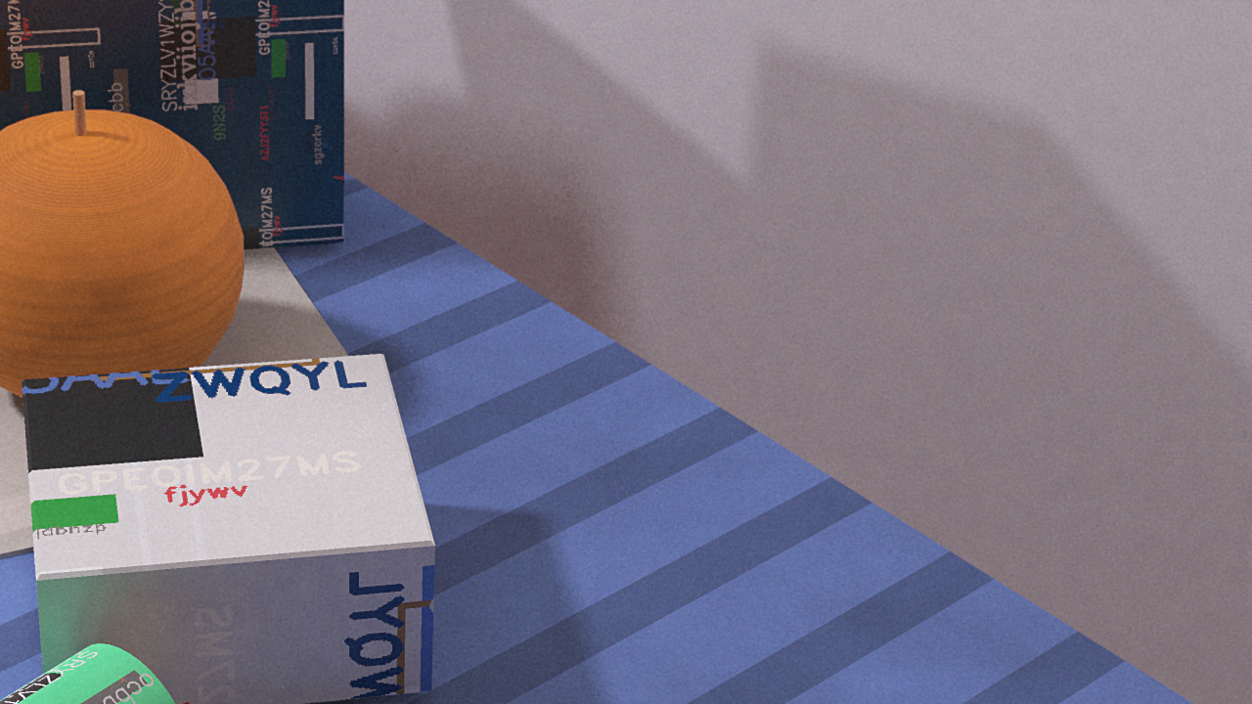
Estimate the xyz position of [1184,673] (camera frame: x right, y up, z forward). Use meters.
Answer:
(0.200, -0.115, 1.001)

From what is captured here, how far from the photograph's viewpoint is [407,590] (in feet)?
1.814

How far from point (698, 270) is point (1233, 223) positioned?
0.271m

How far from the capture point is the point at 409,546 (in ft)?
1.796

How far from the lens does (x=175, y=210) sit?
0.617 meters

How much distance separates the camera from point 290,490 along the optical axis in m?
0.560

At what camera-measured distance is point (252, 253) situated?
709 mm

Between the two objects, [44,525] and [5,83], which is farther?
[5,83]

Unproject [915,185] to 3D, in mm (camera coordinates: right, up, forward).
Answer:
(105, 61, 1017)

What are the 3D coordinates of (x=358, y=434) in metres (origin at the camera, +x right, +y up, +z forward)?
(-0.055, -0.017, 0.577)

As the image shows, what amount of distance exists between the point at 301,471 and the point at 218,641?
39 millimetres

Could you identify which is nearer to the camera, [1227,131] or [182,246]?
[182,246]

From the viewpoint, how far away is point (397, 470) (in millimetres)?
568

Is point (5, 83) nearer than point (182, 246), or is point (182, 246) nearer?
point (182, 246)

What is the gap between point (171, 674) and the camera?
552mm

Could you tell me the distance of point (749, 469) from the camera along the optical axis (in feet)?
2.112

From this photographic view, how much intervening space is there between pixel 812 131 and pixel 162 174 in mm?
464

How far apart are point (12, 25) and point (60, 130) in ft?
0.168

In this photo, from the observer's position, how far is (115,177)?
0.613 metres

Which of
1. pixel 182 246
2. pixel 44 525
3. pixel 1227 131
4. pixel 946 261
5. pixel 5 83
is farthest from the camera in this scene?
pixel 946 261

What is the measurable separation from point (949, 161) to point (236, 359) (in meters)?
0.398

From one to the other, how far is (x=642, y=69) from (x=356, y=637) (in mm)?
580

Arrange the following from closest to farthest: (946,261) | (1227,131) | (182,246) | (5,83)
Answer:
(182,246), (5,83), (1227,131), (946,261)
